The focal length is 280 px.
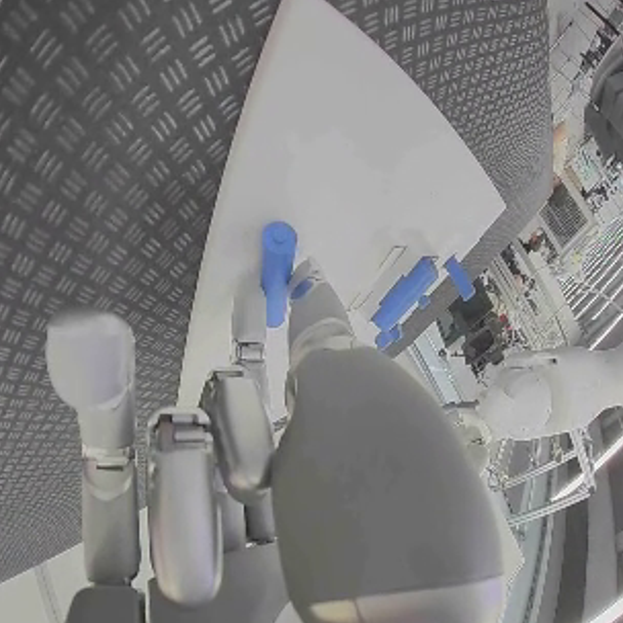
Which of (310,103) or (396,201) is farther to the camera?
(396,201)

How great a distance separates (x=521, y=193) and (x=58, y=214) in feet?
1.563

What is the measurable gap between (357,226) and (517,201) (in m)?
0.354

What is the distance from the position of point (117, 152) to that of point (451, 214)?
9.09 inches

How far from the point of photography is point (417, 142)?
0.424ft

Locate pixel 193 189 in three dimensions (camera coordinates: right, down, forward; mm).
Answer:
(-40, -36, 90)

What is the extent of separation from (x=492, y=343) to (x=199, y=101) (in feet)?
6.100

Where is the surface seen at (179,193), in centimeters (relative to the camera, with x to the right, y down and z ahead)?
(-4.4, -3.4, 8.7)

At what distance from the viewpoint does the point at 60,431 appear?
117 mm

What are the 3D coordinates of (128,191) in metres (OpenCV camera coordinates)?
(-0.056, -0.033, 0.074)

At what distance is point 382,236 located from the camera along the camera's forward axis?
17.3 cm

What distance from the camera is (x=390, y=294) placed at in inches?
8.14

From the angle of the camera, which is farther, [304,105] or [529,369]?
[529,369]

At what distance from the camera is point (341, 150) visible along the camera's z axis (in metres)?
0.108

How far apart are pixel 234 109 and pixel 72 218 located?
5.7 cm

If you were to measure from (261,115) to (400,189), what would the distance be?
9.2 centimetres

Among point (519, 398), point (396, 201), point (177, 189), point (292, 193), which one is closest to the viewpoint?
point (177, 189)

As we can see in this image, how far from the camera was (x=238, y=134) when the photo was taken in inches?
3.35

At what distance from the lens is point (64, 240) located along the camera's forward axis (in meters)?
0.067

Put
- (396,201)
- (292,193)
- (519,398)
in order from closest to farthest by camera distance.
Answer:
(292,193) → (396,201) → (519,398)

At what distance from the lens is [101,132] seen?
0.057 m

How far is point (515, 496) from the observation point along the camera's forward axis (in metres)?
1.719

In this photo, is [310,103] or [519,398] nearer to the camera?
[310,103]
